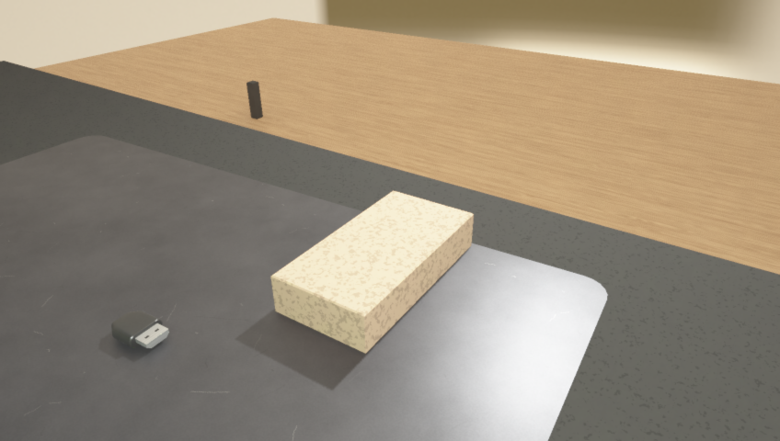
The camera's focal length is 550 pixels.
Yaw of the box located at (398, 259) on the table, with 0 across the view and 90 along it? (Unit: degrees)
57
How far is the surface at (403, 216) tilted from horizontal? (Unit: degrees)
0
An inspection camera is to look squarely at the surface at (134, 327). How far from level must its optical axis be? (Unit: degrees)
89
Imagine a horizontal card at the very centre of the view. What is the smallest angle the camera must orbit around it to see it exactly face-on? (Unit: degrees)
60
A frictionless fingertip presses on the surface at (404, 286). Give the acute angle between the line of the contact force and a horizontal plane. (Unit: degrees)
1
